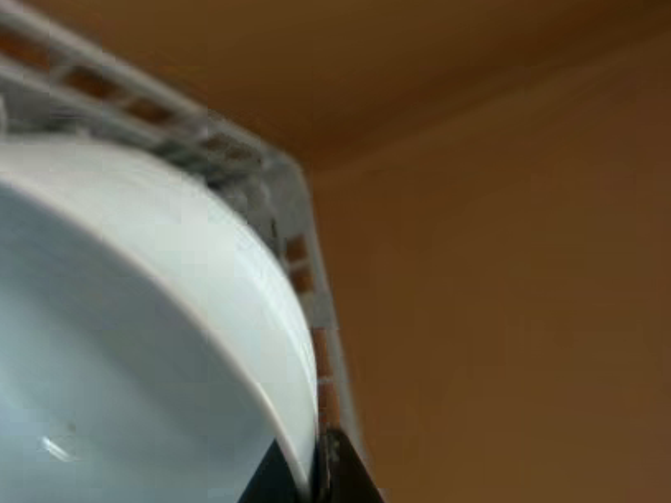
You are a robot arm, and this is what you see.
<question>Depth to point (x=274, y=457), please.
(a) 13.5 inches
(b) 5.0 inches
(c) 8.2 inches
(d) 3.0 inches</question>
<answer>(d) 3.0 inches</answer>
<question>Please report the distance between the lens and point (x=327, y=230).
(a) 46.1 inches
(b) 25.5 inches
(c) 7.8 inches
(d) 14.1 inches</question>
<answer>(b) 25.5 inches</answer>
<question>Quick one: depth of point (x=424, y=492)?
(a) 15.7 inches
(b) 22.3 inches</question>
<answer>(b) 22.3 inches</answer>
